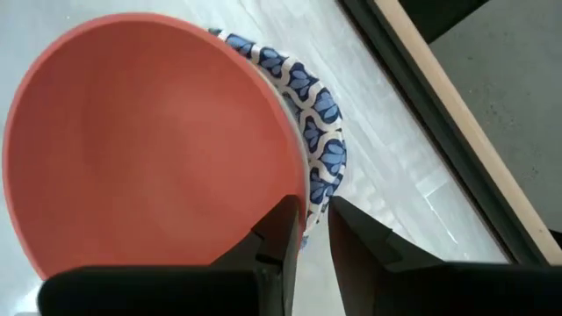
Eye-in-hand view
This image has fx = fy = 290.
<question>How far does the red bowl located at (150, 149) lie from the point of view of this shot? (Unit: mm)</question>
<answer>About 172 mm from the camera.</answer>
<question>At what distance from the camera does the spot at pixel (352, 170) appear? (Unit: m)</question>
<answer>Looks like 0.253 m.</answer>
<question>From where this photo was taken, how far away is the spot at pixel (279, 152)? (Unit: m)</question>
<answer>Its depth is about 0.151 m.</answer>
